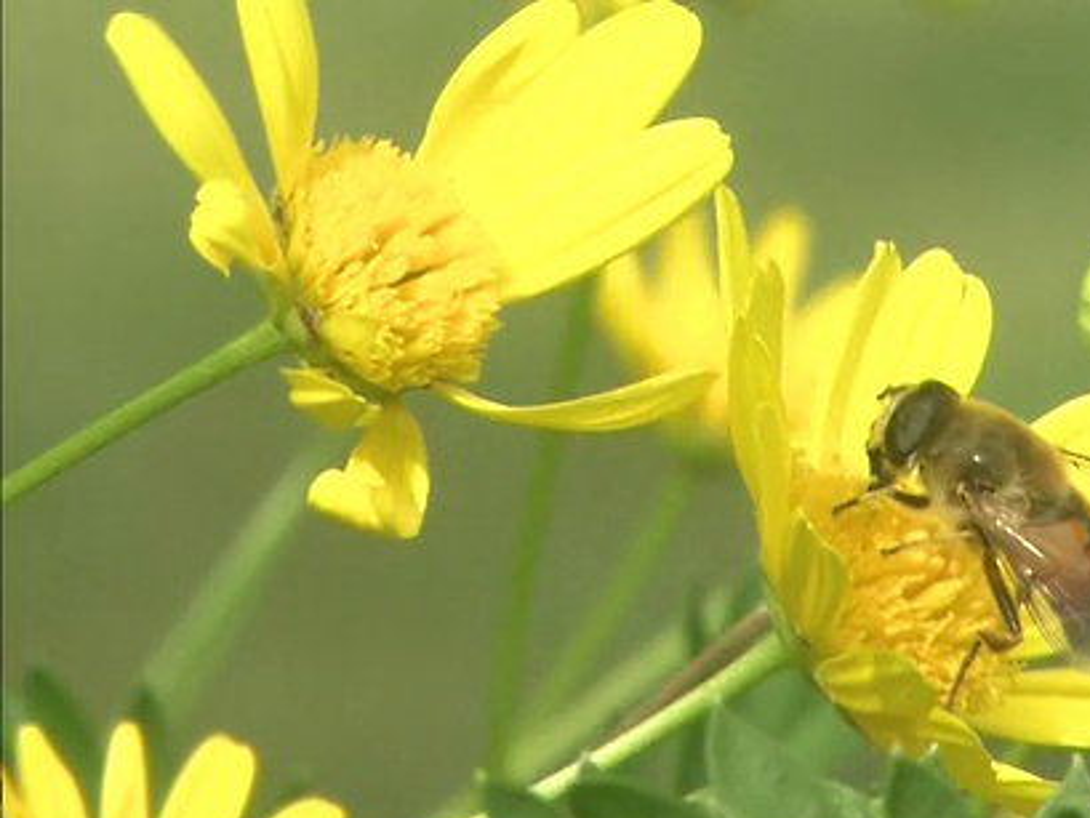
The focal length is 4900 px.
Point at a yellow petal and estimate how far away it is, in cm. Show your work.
Pixel: (760, 416)
Endpoints: (760, 270), (774, 584)
Span in pixels = √((774 − 760)² + (584 − 270)²) = 314 px
Actual span ≈ 1.5 cm
Distance from the camera = focal length × actual span / span in pixels = 4900 × 1.5 / 314 = 23.4 cm
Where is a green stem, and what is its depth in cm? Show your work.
Pixel: (534, 550)
Endpoints: (491, 774), (582, 283)
Span in pixels = √((582 − 491)² + (774 − 283)²) = 499 px
Actual span ≈ 2.7 cm
Distance from the camera = focal length × actual span / span in pixels = 4900 × 2.7 / 499 = 26.5 cm
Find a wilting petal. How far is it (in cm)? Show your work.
Pixel: (595, 406)
Endpoints: (433, 390), (702, 395)
Span in pixels = √((702 − 433)² + (395 − 390)²) = 269 px
Actual span ≈ 1.3 cm
Distance from the camera = focal length × actual span / span in pixels = 4900 × 1.3 / 269 = 23.7 cm
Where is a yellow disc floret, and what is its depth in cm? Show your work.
Pixel: (390, 267)
Endpoints: (321, 150), (457, 382)
Span in pixels = √((457 − 321)² + (382 − 150)²) = 269 px
Actual span ≈ 1.4 cm
Distance from the camera = focal length × actual span / span in pixels = 4900 × 1.4 / 269 = 25.5 cm
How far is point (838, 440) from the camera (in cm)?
26.4
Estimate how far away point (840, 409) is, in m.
0.261
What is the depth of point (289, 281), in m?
0.244
